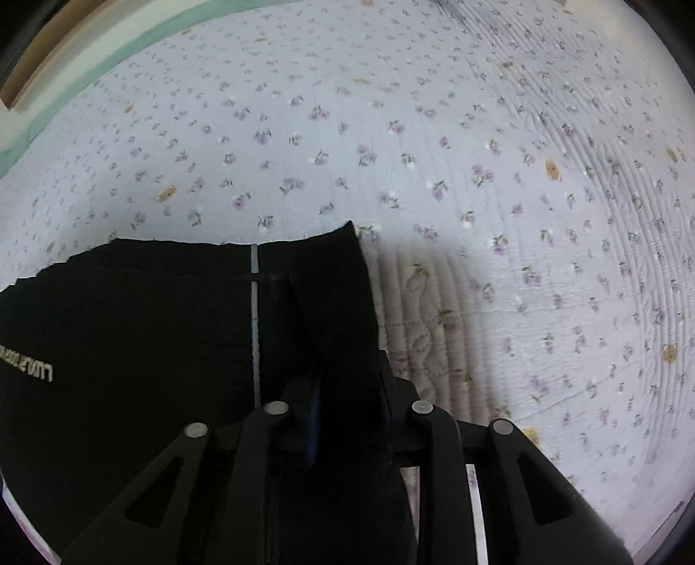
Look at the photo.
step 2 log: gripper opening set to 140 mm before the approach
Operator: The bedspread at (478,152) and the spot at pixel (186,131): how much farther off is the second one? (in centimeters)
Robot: 2.8 centimeters.
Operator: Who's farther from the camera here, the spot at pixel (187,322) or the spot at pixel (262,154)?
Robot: The spot at pixel (262,154).
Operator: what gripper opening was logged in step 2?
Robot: 140 mm
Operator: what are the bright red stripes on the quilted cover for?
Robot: no red stripes, it has small flowers
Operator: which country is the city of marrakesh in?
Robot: marrakesh is in morocco.
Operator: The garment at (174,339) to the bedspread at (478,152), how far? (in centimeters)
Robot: 24.3 centimeters.
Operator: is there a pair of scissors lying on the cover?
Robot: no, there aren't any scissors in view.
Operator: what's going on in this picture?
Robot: a dark gripper is reaching over a piece of black fabric laid out on a pale quilted cover with a small floral print.
